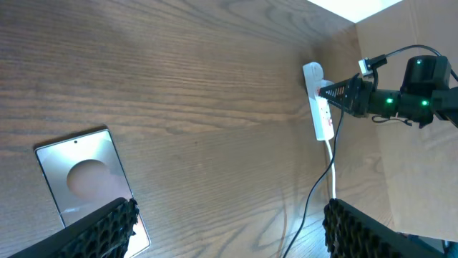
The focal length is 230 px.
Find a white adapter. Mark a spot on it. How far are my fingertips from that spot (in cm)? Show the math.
Where the fingertips would meet: at (228, 211), depth ~ 9.5 cm
White adapter: at (313, 75), depth ~ 59.8 cm
Forward = object depth - fingertip depth = 59.8 - 9.5 = 50.3 cm
Right of the fingertips ~ 21.5 cm
Down from the fingertips ~ -17.2 cm
Distance = sqrt(forward**2 + right**2 + down**2) = sqrt(50.3**2 + 21.5**2 + (-17.2)**2) = 57.3 cm
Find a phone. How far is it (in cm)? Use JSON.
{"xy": [79, 160], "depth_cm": 26.9}
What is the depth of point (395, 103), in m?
0.469
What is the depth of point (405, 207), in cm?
84.6
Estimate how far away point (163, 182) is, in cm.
33.7
